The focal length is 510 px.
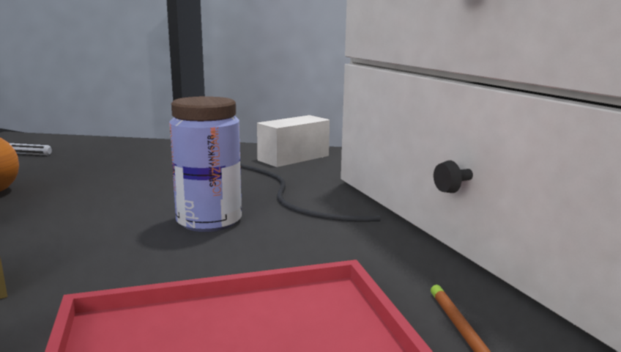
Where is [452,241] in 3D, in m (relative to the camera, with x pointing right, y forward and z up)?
(0.129, 0.461, -0.059)

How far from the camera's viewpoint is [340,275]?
0.41 m

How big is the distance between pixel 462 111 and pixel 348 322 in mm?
202

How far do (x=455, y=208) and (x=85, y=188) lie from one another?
44.6cm

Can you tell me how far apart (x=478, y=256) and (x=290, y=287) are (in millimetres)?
163

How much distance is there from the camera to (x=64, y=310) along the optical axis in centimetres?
34.1

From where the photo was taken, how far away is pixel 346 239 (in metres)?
0.49

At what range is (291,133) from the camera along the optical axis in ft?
2.42

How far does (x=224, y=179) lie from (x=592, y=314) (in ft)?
1.06

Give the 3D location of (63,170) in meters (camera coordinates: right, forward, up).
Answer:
(-0.342, 0.703, 0.008)

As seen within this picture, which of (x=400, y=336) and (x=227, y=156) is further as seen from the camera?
(x=227, y=156)

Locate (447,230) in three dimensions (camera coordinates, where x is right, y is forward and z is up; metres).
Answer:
(0.126, 0.466, -0.050)

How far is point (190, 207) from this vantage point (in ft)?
1.62

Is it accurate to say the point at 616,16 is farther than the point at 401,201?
No

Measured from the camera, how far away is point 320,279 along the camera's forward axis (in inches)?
16.03

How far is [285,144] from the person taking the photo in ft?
2.42

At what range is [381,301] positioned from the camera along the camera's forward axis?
35.8cm

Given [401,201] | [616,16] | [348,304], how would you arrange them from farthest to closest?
[401,201]
[348,304]
[616,16]

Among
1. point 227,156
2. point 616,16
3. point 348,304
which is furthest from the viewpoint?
point 227,156

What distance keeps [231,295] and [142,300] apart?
0.06 m

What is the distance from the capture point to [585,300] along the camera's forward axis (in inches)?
13.30

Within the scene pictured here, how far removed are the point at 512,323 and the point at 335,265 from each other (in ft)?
0.45

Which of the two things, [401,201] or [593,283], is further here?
[401,201]
